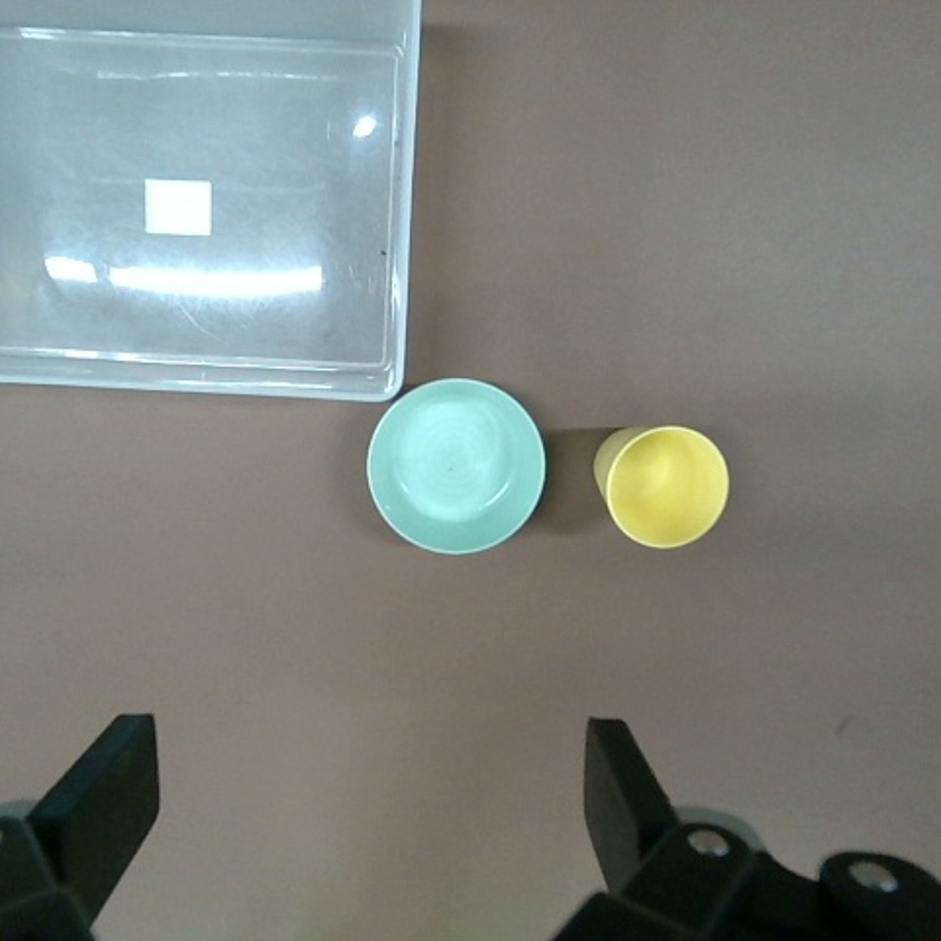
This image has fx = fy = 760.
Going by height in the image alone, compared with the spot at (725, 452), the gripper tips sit lower.
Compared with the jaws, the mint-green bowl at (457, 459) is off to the right.
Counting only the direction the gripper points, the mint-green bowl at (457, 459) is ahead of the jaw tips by 15.6 in.
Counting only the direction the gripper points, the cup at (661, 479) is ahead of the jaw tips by 15.3 in.
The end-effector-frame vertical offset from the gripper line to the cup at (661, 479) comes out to 1.1 in up.
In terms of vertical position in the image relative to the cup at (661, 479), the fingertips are further down.
